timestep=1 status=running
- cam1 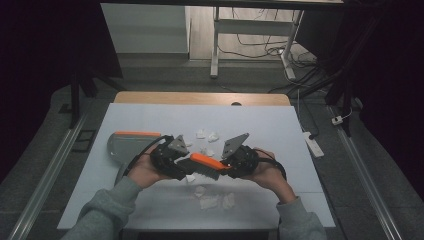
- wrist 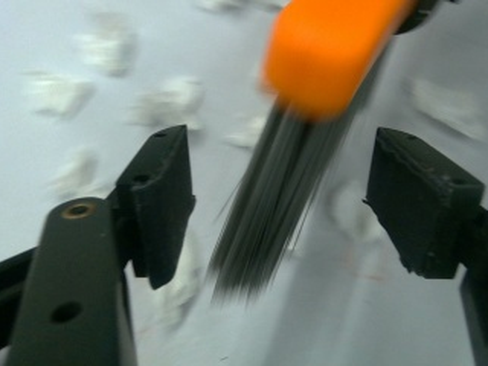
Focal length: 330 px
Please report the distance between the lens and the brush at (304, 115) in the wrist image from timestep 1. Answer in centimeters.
11.4 cm
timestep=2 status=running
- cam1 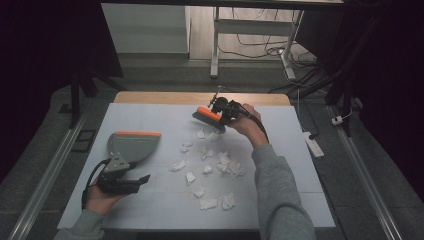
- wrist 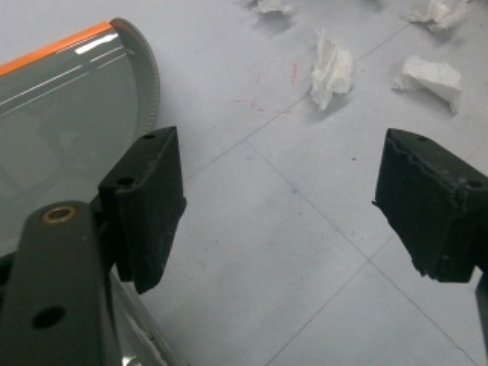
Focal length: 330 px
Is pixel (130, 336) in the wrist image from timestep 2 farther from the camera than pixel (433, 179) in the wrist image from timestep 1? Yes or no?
yes
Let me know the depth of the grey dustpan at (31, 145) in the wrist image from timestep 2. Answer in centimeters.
19.2 cm
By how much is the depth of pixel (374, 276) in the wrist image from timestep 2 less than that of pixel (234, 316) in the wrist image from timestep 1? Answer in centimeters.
4.3 cm
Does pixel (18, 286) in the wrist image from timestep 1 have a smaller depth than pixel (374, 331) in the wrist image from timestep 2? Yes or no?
yes
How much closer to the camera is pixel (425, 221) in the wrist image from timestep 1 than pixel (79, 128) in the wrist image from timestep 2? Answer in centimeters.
11.7 cm
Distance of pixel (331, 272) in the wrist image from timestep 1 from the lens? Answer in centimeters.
19.8 cm
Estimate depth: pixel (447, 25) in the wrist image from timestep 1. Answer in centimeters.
24.0 cm
